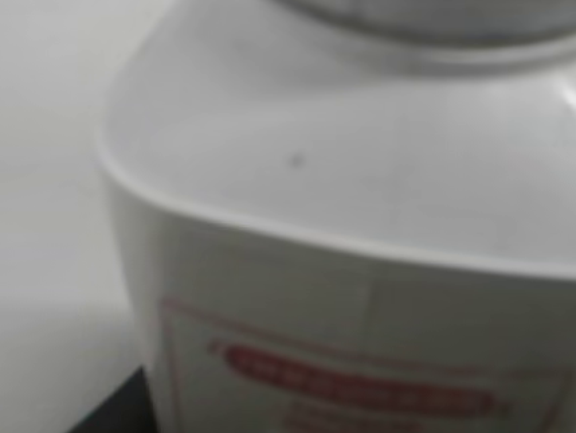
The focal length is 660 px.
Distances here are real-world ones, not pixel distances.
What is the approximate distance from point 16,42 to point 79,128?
47 millimetres

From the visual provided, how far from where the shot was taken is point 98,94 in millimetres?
201

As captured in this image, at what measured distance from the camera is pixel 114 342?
14.5 cm

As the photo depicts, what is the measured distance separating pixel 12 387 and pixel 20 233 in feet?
0.13

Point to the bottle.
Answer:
(403, 292)

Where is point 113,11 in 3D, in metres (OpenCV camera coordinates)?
(-0.060, -0.071, 0.231)

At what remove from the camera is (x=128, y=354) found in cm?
14.4

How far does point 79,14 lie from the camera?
228mm

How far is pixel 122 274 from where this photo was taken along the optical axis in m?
0.15

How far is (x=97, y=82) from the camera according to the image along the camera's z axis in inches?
8.05

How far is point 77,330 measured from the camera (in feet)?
0.48

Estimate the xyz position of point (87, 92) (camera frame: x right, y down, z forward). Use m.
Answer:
(-0.059, -0.037, 0.201)

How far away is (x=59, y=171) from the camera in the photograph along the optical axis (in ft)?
0.58

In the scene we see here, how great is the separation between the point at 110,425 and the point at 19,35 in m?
0.17

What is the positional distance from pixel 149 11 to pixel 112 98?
0.157ft
